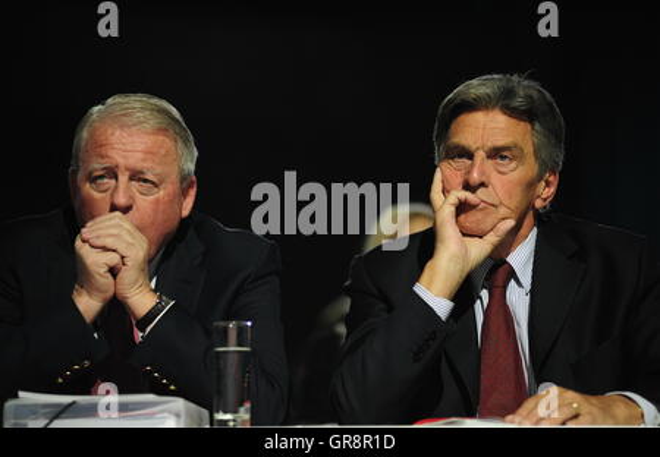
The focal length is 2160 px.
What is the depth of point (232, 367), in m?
4.895
